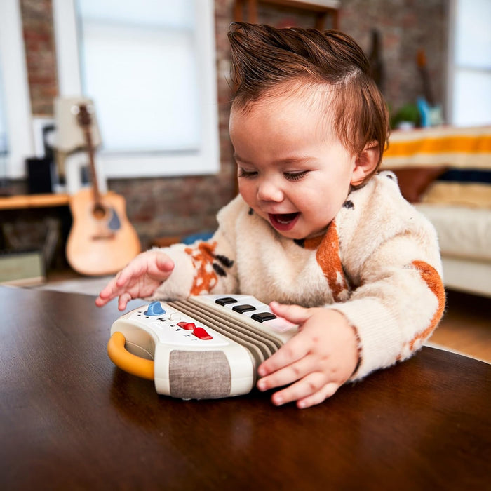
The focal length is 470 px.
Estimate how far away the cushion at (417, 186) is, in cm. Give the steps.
Opposite edges: (392, 171), (444, 171)
Physical size ~ 25.8 cm
Size in pixels = 444 - 392 = 52 px
Depth = focal length * physical size / size in pixels = 470 * 25.8 / 52 = 233.2 cm
